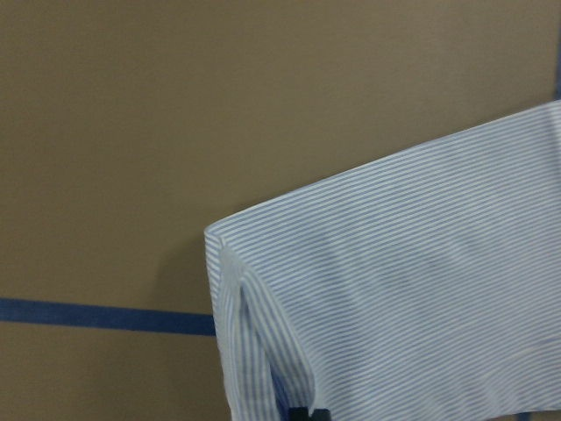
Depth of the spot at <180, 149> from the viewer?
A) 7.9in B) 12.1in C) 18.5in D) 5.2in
A)
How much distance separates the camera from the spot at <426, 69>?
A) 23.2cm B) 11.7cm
A)
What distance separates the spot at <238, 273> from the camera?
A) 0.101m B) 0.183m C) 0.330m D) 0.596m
B)
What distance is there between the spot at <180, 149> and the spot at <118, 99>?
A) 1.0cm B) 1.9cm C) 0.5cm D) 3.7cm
D)
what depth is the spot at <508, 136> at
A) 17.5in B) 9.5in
B)
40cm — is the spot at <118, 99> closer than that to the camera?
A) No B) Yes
B)
